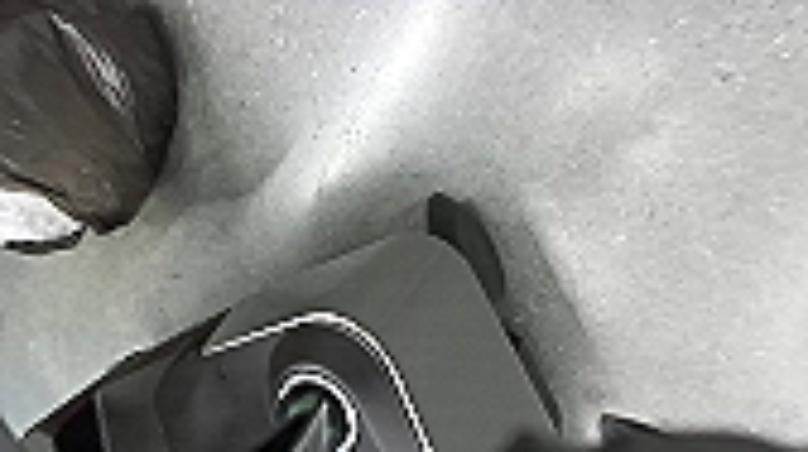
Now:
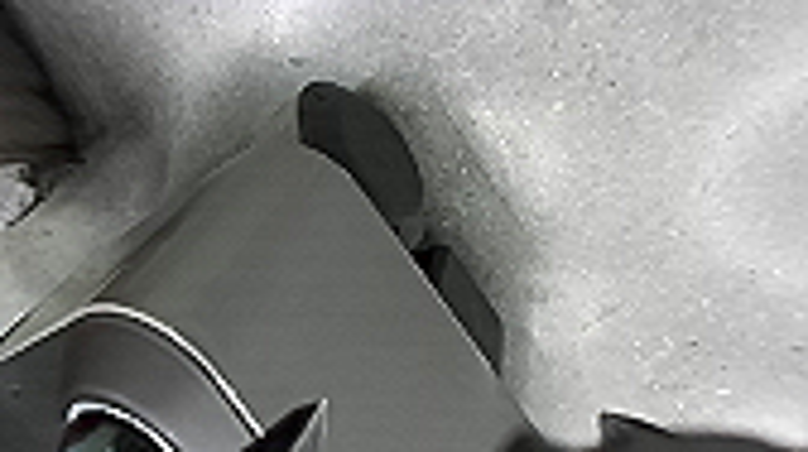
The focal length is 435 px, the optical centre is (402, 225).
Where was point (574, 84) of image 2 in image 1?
[636, 222]
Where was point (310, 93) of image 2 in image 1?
[434, 204]
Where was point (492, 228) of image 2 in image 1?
[558, 329]
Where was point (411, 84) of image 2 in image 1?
[503, 204]
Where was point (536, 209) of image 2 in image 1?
[598, 317]
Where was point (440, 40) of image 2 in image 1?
[530, 176]
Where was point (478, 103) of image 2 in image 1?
[556, 226]
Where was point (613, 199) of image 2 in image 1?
[665, 319]
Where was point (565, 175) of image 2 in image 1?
[624, 293]
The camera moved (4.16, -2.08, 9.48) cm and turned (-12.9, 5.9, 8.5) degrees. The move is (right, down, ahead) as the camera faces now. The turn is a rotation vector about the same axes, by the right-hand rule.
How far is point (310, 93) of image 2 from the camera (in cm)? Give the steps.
In image 1: (434, 204)
Lens distortion: small
Without the rotation = (434, 204) rotated by (12.9, -5.9, -8.5) degrees = (378, 102)
Shift in x = 378 - 310 = 68 px
Pixels from centre = 378 - 402 = -24 px
Depth = (focal length · move right - pixels from centre · move ahead) / shift = (435 · 4.16 - (-24) · 9.48) / 68 = (1809.6 - (-227.52)) / 68 = 2037.12 / 68 = 30.0 cm
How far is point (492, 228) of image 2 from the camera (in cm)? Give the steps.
In image 1: (558, 329)
Lens distortion: small
Without the rotation = (558, 329) rotated by (12.9, -5.9, -8.5) degrees = (512, 208)
Shift in x = 512 - 492 = 20 px
Pixels from centre = 512 - 402 = 110 px
Depth = (focal length · move right - pixels from centre · move ahead) / shift = (435 · 4.16 - 110 · 9.48) / 20 = (1809.6 - 1042.8) / 20 = 766.8 / 20 = 38.3 cm
